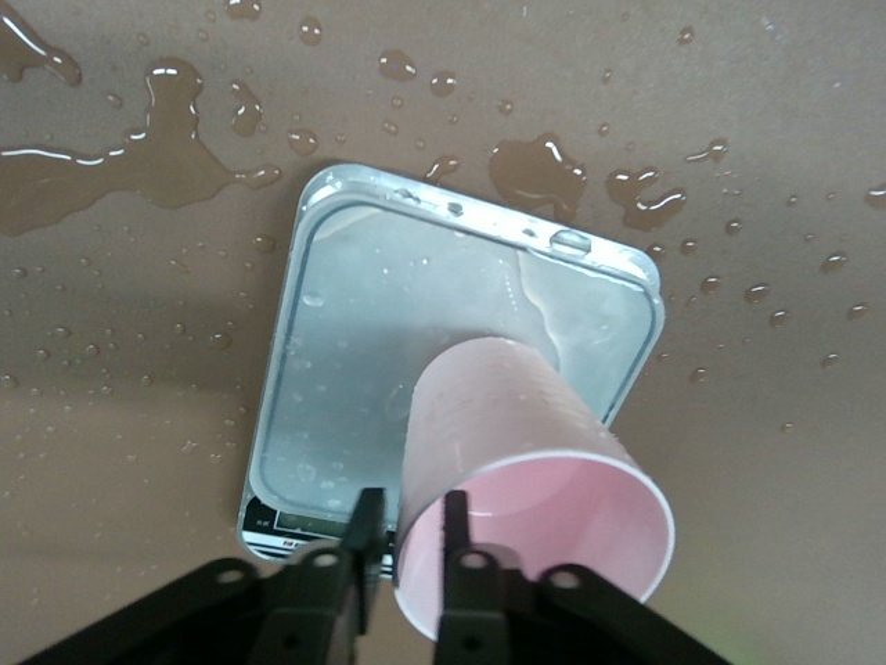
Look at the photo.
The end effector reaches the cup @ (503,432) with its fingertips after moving 0.025 metres to the right, 0.040 metres up and 0.021 metres back.
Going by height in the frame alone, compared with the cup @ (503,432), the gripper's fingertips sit lower.
